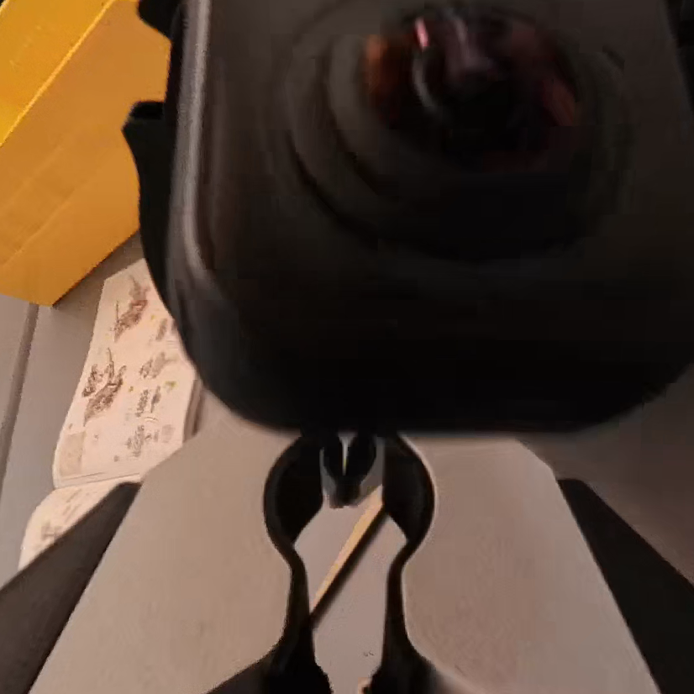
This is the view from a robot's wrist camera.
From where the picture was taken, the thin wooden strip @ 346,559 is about 9.5 inches away.
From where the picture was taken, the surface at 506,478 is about 3.7 inches away.
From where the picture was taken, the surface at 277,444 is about 4.0 inches away.
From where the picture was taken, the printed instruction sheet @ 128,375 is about 16.2 inches away.
